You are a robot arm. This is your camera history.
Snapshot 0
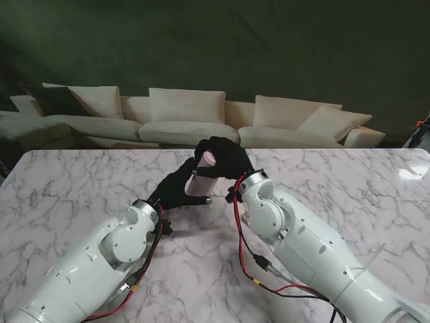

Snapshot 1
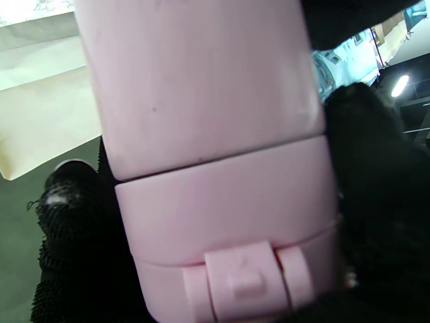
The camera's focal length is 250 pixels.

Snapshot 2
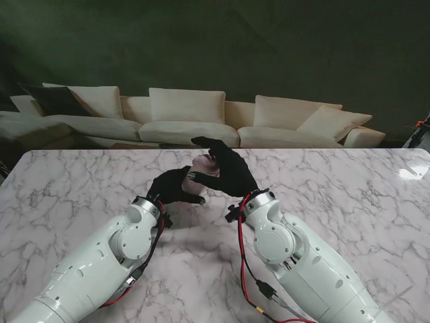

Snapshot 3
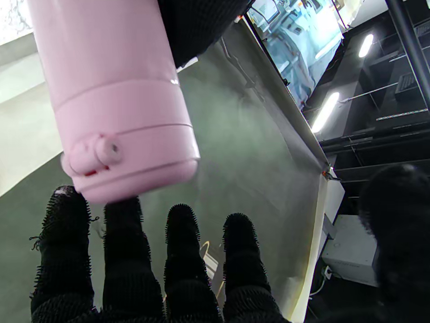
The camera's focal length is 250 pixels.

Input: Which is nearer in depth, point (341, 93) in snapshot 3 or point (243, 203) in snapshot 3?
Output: The nearer one is point (243, 203) in snapshot 3.
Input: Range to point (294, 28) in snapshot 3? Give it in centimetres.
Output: Somewhere near 260.6 centimeters.
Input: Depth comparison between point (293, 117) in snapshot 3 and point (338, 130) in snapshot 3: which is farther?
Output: It would be point (338, 130) in snapshot 3.
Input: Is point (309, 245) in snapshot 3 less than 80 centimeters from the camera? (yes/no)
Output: no
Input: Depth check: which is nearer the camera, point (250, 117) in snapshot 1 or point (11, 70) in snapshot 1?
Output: Point (250, 117) in snapshot 1 is nearer.
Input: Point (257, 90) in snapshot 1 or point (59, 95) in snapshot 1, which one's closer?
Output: Point (257, 90) in snapshot 1 is in front.
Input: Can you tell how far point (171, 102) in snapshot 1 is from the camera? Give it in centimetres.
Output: Roughly 6.1 centimeters.
